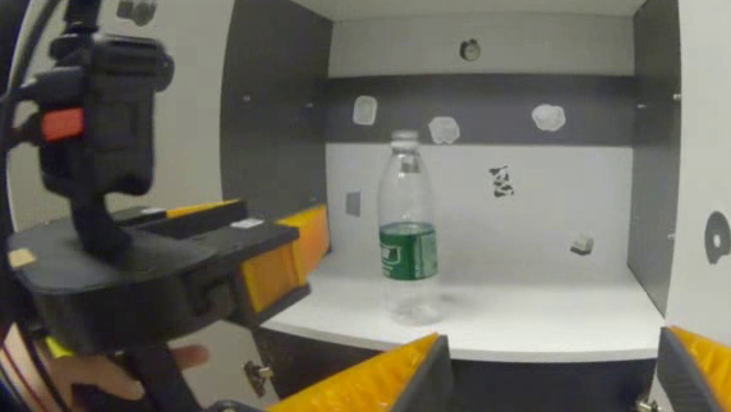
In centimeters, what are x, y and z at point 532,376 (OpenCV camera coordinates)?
(25.1, 33.9, 60.4)

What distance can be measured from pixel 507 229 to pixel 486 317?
223mm

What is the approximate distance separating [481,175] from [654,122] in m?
0.28

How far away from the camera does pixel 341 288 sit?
555 millimetres

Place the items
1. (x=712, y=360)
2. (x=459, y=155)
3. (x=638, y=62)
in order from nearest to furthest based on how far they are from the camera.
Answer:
(x=712, y=360), (x=638, y=62), (x=459, y=155)

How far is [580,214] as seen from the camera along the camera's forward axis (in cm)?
55.7

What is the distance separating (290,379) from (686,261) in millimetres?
552

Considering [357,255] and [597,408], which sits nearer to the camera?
[597,408]

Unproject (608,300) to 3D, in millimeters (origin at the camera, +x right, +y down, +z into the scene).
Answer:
(285, 140, 424)

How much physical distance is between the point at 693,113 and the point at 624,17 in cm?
34.8

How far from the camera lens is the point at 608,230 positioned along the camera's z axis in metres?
0.55

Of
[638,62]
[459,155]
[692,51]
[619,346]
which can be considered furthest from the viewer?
[459,155]

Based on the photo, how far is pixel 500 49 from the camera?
1.815 feet

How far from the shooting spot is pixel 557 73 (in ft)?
1.73

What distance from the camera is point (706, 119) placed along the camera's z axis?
0.719 ft

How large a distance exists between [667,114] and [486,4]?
0.33 metres

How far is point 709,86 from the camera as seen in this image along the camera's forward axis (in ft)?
0.68

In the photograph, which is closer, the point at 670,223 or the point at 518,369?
the point at 670,223

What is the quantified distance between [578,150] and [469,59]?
9.17 inches

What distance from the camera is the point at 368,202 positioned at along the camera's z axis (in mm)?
689

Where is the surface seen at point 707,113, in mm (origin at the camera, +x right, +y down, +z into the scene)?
(248, -78, 216)

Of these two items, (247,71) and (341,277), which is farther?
(341,277)

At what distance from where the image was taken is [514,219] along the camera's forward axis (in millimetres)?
600
